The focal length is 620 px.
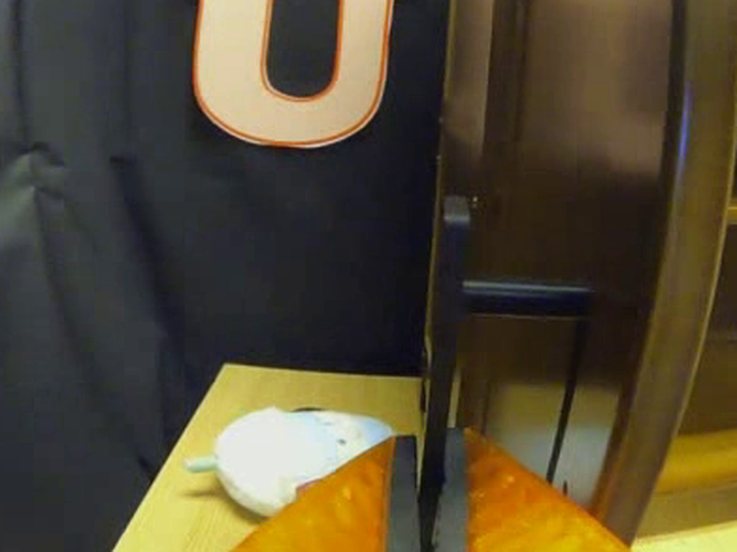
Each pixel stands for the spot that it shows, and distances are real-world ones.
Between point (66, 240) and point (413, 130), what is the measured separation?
573 millimetres

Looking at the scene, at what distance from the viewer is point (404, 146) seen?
86.7 centimetres

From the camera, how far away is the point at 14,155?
758 millimetres

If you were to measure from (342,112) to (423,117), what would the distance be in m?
0.120

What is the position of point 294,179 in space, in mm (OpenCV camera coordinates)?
(-113, -163, 900)

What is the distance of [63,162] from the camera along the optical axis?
0.828 meters

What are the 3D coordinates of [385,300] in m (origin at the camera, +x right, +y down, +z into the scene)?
(0.027, 0.046, 0.972)

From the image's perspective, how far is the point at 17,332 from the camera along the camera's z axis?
792mm

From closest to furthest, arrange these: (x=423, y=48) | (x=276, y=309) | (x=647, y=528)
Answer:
(x=647, y=528) < (x=423, y=48) < (x=276, y=309)

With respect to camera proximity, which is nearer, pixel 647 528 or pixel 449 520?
pixel 449 520

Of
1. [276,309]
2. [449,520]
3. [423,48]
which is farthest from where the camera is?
[276,309]

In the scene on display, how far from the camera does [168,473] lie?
23.95 inches

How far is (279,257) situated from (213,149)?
0.712 feet

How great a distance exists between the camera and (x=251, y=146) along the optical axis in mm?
882

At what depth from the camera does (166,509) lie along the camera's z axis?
54.3 centimetres

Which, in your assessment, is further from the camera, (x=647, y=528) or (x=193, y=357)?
(x=193, y=357)

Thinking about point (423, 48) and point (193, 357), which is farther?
point (193, 357)

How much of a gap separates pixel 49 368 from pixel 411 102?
732 millimetres

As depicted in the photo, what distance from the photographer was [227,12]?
2.604 ft

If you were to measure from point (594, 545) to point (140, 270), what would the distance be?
3.186ft

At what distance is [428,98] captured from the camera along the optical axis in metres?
0.835

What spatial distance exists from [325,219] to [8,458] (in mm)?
674

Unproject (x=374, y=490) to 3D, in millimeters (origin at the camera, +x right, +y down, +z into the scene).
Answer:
(0, 52, 121)
